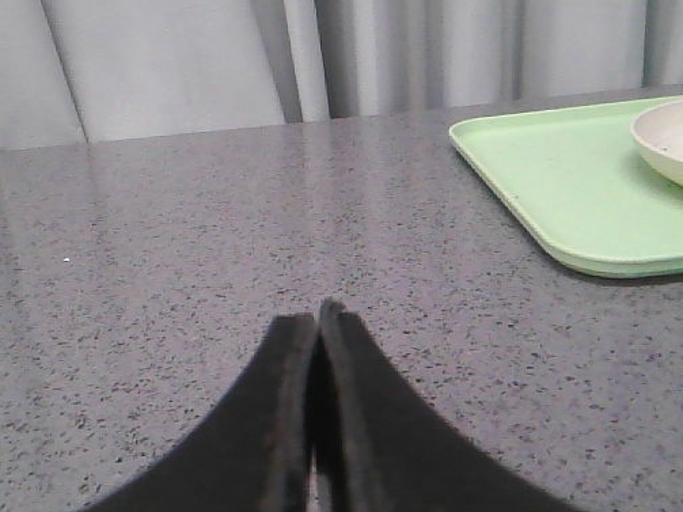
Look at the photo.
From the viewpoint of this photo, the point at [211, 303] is 33.2 cm away.
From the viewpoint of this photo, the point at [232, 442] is 7.6 cm away.
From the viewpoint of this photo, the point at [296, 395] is 9.0 cm away.
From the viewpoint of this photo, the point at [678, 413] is 23.7 cm away.
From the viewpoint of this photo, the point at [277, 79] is 62.8 cm away.
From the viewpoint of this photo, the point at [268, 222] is 42.1 cm away.
